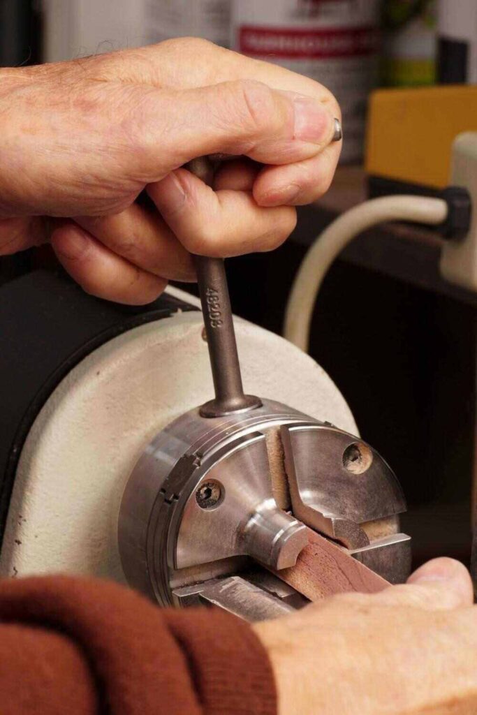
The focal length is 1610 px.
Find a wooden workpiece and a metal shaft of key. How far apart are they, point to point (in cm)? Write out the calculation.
Wooden workpiece: pixel (329, 571), depth ≈ 54.7 cm
Metal shaft of key: pixel (218, 327), depth ≈ 56.9 cm
Offset across the image ≈ 9.1 cm
Depth offset = 56.9 − 54.7 = 2.2 cm
Straight-line distance = √(offset across the image² + depth offset²) = √(9.1² + 2.2²) = 9.4 cm
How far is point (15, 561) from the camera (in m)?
0.594
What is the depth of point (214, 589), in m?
0.554
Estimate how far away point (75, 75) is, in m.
0.581
